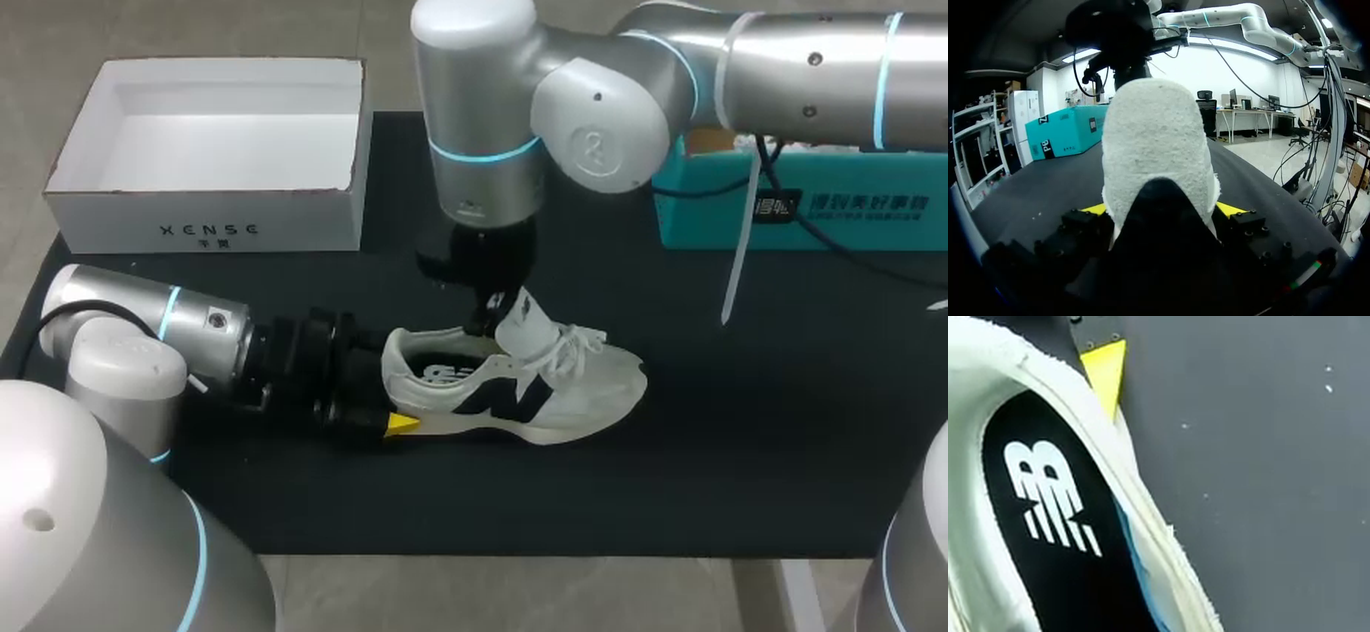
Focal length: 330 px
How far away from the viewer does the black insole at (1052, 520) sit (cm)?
roughly 13.2 centimetres

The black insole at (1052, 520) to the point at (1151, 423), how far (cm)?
roughly 8.2 centimetres

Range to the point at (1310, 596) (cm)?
roughly 18.6 centimetres

